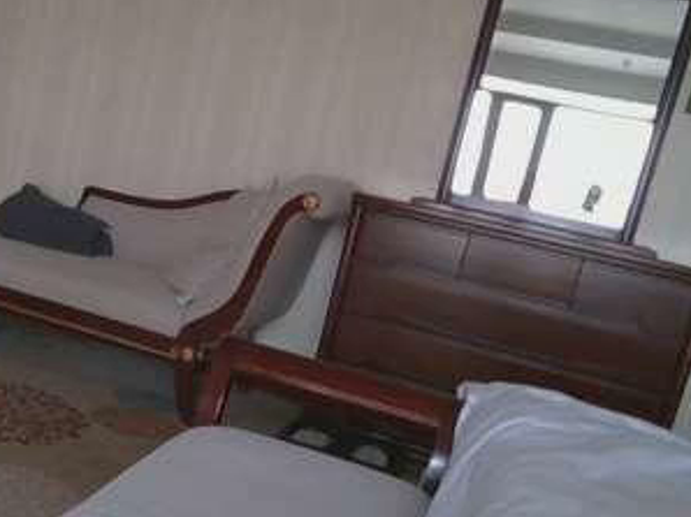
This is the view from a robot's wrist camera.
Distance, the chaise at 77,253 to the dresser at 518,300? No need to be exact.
About 1.58 m apart.
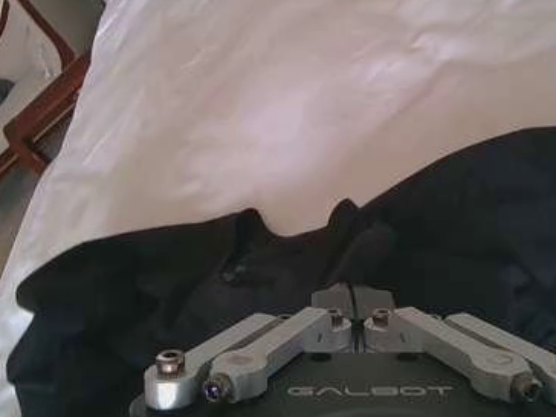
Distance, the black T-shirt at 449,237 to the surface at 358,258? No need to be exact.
About 0.06 m apart.
